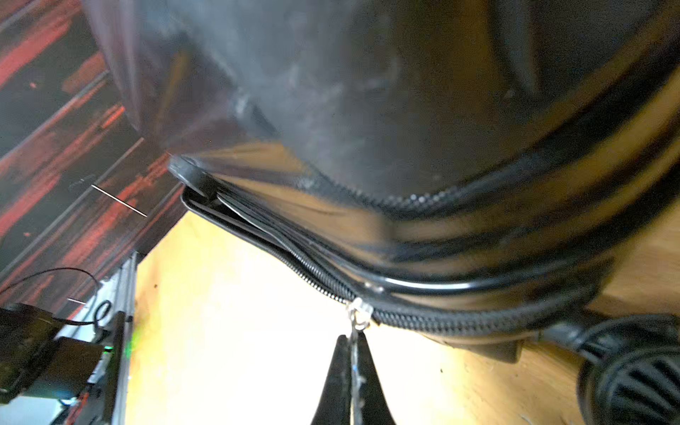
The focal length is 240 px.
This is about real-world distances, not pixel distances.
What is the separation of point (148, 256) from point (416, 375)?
0.59 meters

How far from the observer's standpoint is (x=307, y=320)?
8.51 inches

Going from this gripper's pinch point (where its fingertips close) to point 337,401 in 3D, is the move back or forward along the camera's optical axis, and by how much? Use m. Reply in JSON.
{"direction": "back", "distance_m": 0.030}

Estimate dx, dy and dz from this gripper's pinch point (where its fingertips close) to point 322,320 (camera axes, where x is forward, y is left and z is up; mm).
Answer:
(113, 16, -38)

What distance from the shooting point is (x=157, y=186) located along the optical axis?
0.58 metres

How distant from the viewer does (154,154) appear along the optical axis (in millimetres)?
561

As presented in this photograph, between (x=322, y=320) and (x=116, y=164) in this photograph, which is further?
(x=116, y=164)

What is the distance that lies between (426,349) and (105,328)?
0.51 meters

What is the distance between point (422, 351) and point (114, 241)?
0.71m

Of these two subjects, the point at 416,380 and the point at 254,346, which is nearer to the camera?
the point at 416,380

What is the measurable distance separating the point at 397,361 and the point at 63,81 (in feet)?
2.34

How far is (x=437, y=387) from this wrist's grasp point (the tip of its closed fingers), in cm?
8.7

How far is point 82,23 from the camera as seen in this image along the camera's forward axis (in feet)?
1.47

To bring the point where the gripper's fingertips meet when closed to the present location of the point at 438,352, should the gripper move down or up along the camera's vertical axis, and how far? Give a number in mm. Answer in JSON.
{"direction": "down", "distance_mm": 33}

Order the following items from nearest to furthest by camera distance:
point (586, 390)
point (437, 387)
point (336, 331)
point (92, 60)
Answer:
point (586, 390)
point (437, 387)
point (336, 331)
point (92, 60)

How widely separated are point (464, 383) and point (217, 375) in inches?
8.95

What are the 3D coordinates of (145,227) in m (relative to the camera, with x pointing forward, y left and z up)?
(0.590, 0.481, -0.038)

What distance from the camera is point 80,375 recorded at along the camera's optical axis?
31.5 centimetres

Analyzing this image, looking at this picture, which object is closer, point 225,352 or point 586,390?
point 586,390

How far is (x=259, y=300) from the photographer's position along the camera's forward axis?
26.6cm

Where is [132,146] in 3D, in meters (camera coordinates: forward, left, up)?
(0.535, 0.466, 0.136)

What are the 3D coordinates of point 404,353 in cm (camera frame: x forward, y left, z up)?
(16.0, -4.4, -8.9)

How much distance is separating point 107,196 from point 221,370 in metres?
0.53

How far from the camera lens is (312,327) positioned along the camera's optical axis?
0.21 meters

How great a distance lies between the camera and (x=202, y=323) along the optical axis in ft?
0.97

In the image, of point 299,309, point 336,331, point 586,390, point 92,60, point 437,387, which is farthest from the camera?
point 92,60

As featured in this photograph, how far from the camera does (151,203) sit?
1.916ft
